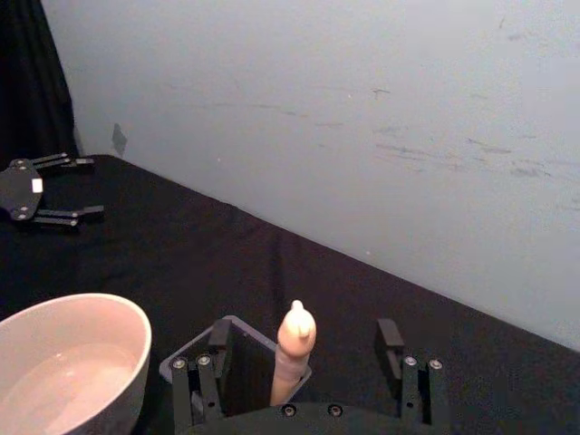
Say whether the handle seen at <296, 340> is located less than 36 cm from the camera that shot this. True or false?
true
